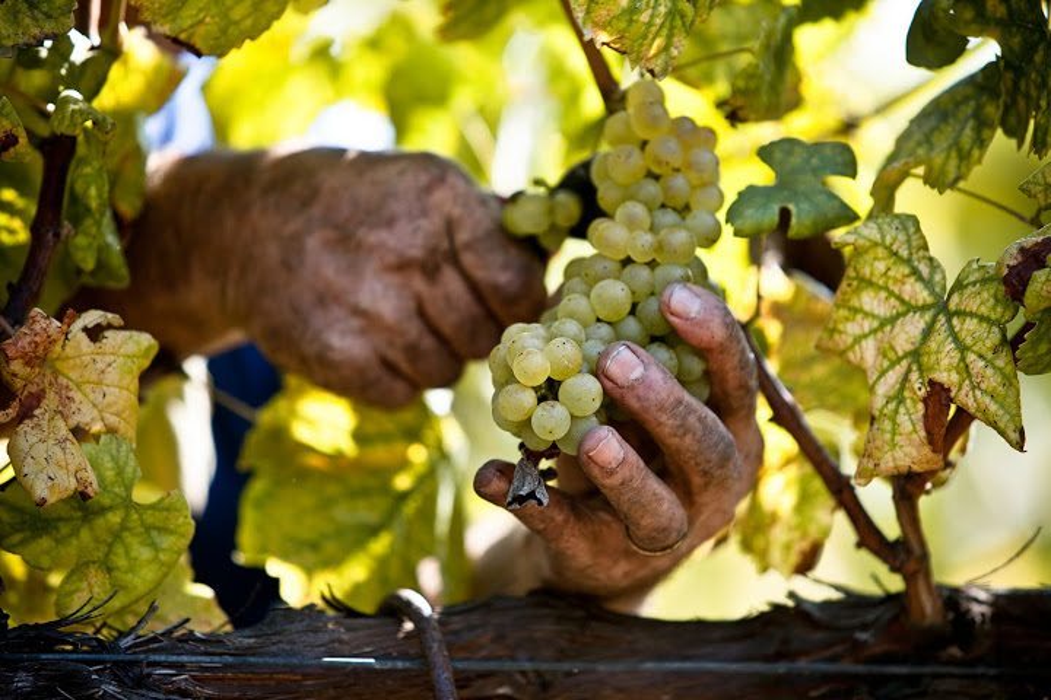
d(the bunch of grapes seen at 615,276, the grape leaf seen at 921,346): 109 mm
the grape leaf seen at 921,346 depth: 610 mm
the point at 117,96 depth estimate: 758 mm
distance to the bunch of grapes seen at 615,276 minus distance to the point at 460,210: -138 mm
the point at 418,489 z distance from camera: 921 mm
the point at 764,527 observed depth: 807 mm
